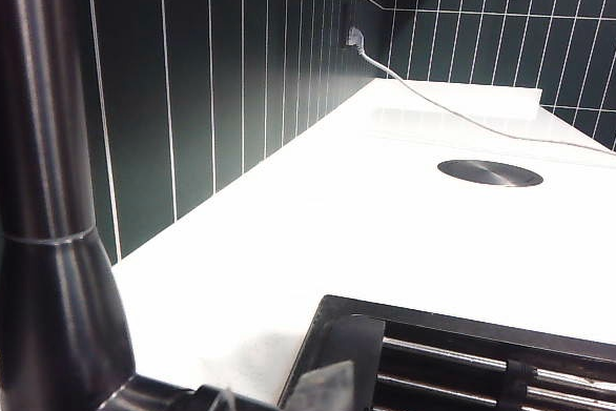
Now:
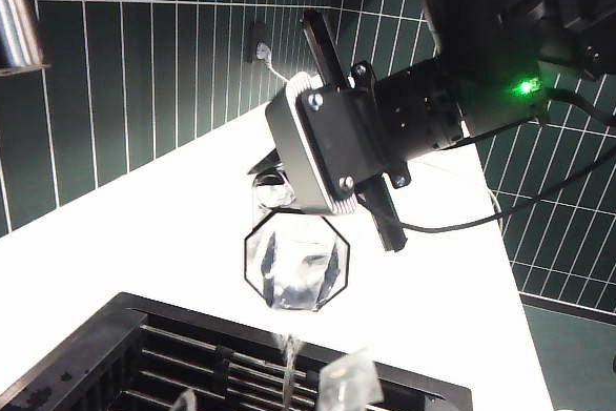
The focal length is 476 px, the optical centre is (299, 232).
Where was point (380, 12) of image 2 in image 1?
[438, 7]
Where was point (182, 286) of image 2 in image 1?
[394, 285]
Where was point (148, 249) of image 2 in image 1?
[318, 246]
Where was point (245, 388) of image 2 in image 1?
out of view
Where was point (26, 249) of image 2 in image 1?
[194, 246]
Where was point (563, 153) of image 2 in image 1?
out of view
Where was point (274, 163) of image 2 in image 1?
out of view
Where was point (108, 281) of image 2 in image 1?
[297, 285]
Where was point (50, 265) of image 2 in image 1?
[212, 271]
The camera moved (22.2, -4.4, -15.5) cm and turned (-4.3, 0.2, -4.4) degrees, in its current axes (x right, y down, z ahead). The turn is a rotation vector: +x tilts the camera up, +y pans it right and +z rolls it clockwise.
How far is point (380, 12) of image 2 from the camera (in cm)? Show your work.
In image 1: (438, 7)
Lens distortion: small
With the camera's turn undone = (438, 7) rotated by (4.3, -0.2, 4.4) degrees = (460, -26)
Shift in x = 460 - 380 = 80 px
Pixels from centre = 460 - 299 = 161 px
Depth = (focal length * move right - pixels from centre * move ahead) / shift = (476 * 22.2 - 161 * (-15.5)) / 80 = (10567.2 - (-2495.5)) / 80 = 13062.7 / 80 = 163.3 cm
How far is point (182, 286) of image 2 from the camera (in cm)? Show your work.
In image 1: (394, 285)
Lens distortion: small
With the camera's turn undone = (394, 285) rotated by (4.3, -0.2, 4.4) degrees = (389, 256)
Shift in x = 389 - 182 = 207 px
Pixels from centre = 389 - 299 = 90 px
Depth = (focal length * move right - pixels from centre * move ahead) / shift = (476 * 22.2 - 90 * (-15.5)) / 207 = (10567.2 - (-1395)) / 207 = 11962.2 / 207 = 57.8 cm
